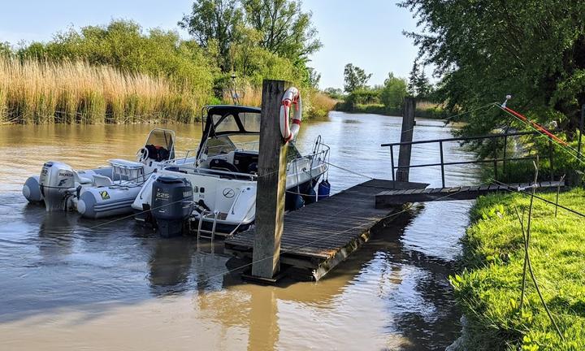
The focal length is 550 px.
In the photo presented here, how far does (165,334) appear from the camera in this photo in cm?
530

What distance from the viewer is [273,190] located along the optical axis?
258 inches

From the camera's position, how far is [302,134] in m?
32.0

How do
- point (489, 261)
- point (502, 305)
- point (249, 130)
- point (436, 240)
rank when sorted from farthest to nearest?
point (249, 130), point (436, 240), point (489, 261), point (502, 305)

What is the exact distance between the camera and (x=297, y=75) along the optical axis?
49.7 m

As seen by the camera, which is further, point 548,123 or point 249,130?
point 548,123

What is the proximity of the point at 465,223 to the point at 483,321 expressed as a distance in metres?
7.23

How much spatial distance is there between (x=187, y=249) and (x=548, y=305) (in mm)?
5296

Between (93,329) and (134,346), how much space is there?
0.56 metres

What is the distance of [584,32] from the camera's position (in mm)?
11539

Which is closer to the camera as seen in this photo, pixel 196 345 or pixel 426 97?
pixel 196 345

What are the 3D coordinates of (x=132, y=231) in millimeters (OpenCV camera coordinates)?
(-2652, 925, 9094)

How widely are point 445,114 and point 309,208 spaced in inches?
323

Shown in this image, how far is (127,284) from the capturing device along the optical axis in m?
6.57

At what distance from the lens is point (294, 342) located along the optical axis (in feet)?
17.5

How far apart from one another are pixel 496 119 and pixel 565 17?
2626 millimetres

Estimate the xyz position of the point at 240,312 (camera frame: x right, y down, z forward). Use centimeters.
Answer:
(-56, 148, 593)

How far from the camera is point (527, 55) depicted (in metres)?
11.8

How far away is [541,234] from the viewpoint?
21.8 ft

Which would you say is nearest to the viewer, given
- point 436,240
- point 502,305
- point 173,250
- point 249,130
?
point 502,305

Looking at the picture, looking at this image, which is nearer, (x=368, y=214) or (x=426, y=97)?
(x=368, y=214)

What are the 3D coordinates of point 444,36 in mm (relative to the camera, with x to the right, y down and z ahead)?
(3930, -3614, 14195)

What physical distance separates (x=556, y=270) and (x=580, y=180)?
552cm
